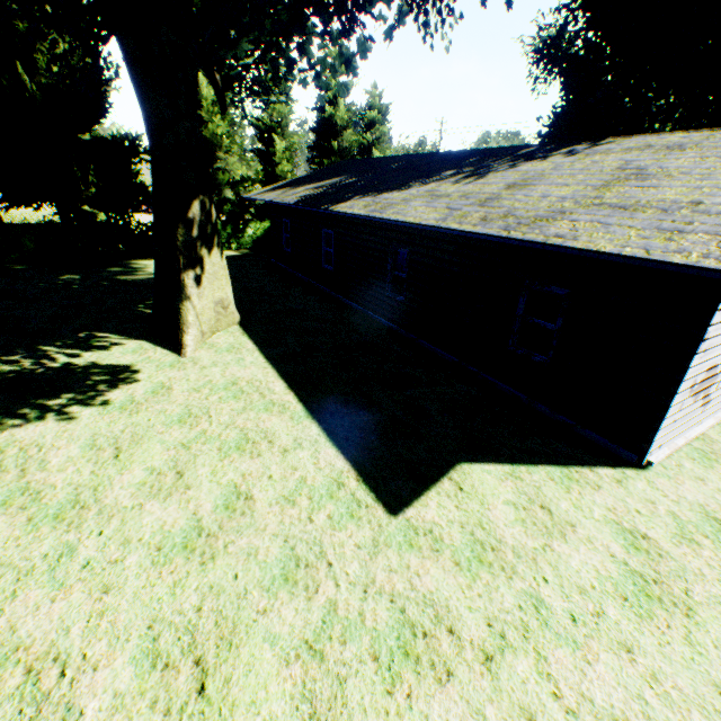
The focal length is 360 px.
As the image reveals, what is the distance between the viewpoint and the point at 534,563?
15.1 ft

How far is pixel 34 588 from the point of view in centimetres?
403

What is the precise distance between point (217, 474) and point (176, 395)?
9.39 ft

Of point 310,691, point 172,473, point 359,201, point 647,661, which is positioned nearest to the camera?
point 310,691

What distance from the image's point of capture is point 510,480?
19.5ft

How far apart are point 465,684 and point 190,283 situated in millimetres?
9989

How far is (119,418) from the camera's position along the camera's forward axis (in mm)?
6957

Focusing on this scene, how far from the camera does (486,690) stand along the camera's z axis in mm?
3396

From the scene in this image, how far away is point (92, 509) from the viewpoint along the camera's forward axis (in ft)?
16.5

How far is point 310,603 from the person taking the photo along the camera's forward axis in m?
4.03

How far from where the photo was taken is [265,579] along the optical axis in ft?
13.9

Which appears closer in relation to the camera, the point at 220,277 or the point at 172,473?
the point at 172,473

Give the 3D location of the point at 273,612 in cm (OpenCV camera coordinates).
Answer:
(-95, 274, 393)

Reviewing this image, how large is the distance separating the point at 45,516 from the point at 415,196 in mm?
10455

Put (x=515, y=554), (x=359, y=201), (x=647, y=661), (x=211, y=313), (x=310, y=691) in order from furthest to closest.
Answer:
1. (x=359, y=201)
2. (x=211, y=313)
3. (x=515, y=554)
4. (x=647, y=661)
5. (x=310, y=691)

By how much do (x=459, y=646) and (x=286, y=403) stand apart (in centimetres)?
517

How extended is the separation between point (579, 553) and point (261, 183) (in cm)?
3009

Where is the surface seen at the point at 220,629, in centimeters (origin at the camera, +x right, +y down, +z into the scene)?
(-146, 280, 375)

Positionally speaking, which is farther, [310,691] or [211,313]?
[211,313]

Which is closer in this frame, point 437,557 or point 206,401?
point 437,557

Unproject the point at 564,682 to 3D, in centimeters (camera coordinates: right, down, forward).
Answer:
(198, 311, 348)

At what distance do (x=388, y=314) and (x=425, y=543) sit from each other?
8465 millimetres

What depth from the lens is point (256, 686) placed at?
131 inches
